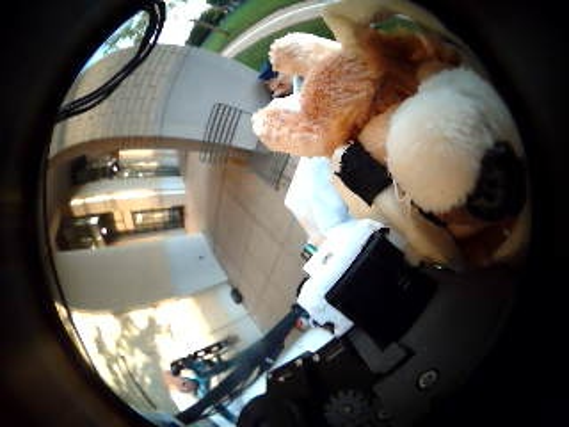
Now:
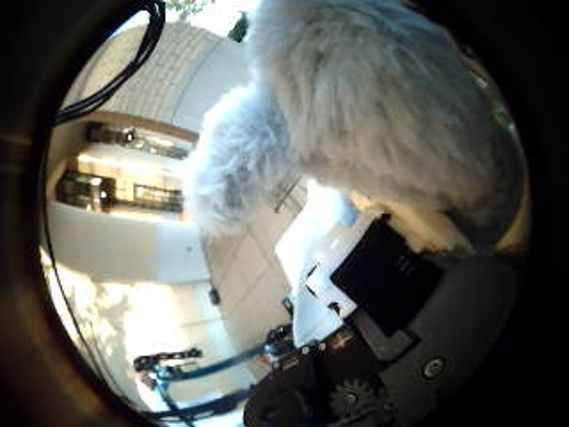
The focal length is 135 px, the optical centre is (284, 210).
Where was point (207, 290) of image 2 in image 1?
[228, 292]
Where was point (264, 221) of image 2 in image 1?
[266, 206]
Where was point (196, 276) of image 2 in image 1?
[214, 281]
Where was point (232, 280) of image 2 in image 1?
[249, 273]
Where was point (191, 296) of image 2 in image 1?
[213, 301]
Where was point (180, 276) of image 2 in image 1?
[199, 285]
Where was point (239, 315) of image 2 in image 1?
[264, 306]
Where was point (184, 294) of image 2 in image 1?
[206, 301]
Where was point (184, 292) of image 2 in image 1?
[206, 299]
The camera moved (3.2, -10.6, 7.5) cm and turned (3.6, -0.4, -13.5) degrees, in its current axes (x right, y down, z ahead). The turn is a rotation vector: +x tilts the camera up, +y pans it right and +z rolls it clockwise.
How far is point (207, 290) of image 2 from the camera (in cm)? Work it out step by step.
In image 1: (228, 292)
Lens distortion: too large to triangulate
Estimated depth ~ 246.9 cm
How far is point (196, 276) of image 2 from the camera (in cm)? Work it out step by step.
In image 1: (214, 281)
Lens distortion: too large to triangulate
Estimated depth ~ 256.2 cm
